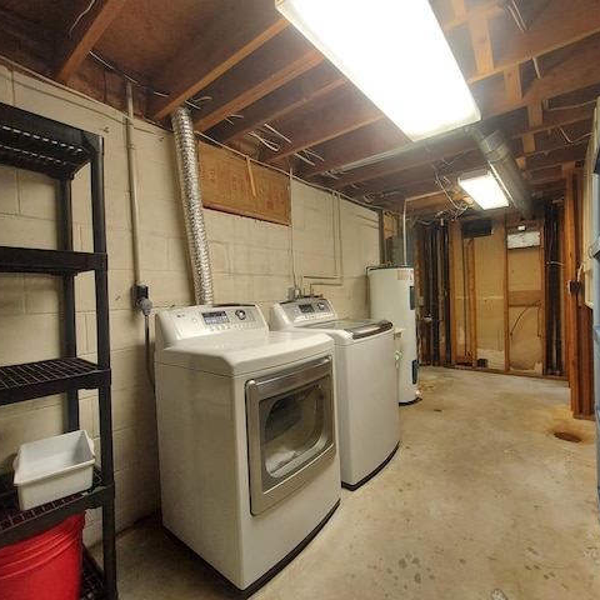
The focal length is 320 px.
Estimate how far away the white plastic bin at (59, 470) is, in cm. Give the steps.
Edge pixels: (13, 480), (95, 459)
Real span ~ 31.3 cm
Apparent span = sqrt((95 - 13)**2 + (480 - 459)**2) = 85 px
Distance from the camera = focal length * real span / apparent span = 320 * 31.3 / 85 = 117.8 cm
